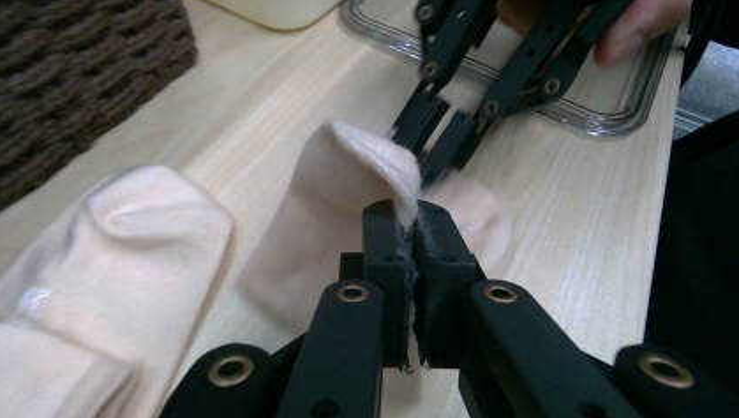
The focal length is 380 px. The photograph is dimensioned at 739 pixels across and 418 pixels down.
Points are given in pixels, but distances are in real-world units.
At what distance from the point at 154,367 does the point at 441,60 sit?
163 mm

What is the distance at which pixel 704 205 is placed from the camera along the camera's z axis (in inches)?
7.75

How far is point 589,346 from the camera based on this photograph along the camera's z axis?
0.150m

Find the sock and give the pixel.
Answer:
(348, 186)

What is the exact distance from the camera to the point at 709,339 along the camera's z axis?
0.161 m

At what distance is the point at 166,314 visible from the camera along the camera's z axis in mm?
148

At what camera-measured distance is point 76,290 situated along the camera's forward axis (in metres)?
0.148

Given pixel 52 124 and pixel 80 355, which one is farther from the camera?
pixel 52 124

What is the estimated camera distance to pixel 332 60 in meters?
0.235

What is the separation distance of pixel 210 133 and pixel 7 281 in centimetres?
10.3

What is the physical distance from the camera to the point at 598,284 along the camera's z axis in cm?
16.4

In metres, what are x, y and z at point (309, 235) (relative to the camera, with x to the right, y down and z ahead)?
(-0.020, 0.009, 0.127)

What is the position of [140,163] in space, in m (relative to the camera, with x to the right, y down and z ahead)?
(-0.112, -0.022, 0.185)

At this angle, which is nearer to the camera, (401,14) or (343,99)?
(343,99)

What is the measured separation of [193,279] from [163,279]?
0.039ft

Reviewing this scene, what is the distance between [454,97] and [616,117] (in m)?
0.093

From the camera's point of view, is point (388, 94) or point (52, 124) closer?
point (52, 124)

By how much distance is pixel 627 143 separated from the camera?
210mm
